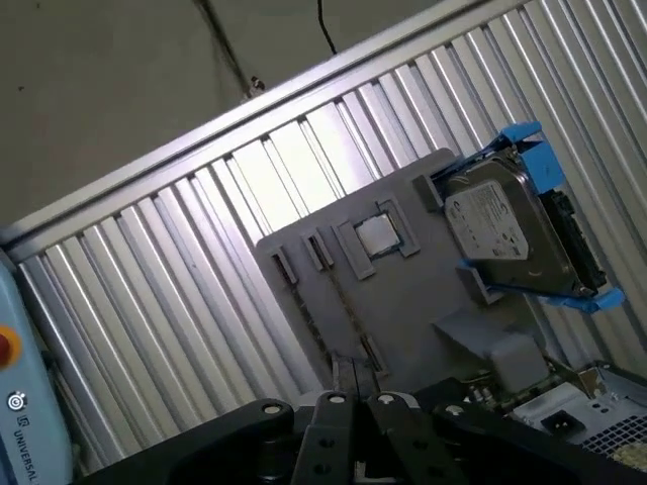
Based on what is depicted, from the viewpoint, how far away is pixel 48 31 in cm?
113.5

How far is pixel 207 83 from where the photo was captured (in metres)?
1.137

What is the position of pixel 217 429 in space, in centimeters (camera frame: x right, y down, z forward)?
(-2.6, 4.4, 9.6)

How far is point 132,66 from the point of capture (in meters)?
1.138

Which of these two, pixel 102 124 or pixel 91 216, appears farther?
pixel 102 124

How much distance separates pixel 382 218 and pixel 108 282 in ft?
0.871

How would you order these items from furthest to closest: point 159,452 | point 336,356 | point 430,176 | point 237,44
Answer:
1. point 237,44
2. point 336,356
3. point 430,176
4. point 159,452

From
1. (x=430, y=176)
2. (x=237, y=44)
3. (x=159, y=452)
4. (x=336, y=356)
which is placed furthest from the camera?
(x=237, y=44)

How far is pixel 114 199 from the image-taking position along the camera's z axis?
378 mm

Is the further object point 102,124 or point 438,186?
point 102,124

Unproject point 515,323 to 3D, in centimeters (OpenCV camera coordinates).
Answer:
(18.1, 7.3, 37.6)

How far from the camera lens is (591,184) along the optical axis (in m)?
0.384

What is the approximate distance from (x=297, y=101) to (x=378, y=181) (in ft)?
0.356

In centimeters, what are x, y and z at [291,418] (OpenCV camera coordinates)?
(-0.9, 4.6, 10.7)

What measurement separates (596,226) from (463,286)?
0.479 ft

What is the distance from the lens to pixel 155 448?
0.286 ft

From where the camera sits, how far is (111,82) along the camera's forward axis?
44.82 inches

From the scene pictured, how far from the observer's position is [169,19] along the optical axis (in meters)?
1.136

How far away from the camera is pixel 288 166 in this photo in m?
0.379

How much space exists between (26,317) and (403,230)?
34.3 cm

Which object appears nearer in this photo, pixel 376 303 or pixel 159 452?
pixel 159 452

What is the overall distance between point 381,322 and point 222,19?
3.621 feet

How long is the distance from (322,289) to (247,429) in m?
0.276
